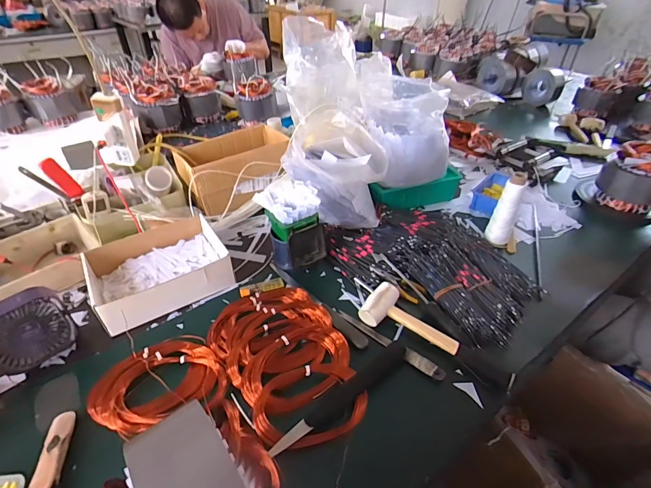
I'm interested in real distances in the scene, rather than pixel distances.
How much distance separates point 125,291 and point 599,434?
1.16 m

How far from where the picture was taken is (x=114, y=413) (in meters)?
0.52

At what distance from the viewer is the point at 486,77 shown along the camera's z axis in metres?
1.83

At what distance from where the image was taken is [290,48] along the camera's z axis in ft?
3.08

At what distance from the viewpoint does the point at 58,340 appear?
625mm

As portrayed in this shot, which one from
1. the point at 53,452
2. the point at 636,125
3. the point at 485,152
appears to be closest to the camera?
the point at 53,452

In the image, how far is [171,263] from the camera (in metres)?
0.74

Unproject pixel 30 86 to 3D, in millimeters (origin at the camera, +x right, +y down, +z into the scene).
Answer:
(-1077, -577, 1316)

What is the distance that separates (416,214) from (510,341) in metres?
0.40

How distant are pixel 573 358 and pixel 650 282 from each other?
0.28 metres

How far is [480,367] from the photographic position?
58.0 cm

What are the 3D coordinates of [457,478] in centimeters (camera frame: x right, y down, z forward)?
(30.2, 53.8, 82.5)

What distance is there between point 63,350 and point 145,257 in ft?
0.72

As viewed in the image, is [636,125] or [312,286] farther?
[636,125]

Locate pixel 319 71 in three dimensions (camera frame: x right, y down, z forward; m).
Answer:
(-0.015, -0.453, 0.944)

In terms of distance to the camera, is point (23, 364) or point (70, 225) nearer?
point (23, 364)

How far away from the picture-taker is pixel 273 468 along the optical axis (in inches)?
16.13

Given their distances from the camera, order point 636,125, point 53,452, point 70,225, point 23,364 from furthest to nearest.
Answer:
point 636,125 → point 70,225 → point 23,364 → point 53,452

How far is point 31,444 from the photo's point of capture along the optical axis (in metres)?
0.49

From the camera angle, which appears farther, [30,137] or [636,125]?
[636,125]

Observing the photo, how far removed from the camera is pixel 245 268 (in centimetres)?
79.4

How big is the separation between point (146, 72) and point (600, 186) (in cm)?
164.7

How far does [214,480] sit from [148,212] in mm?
694
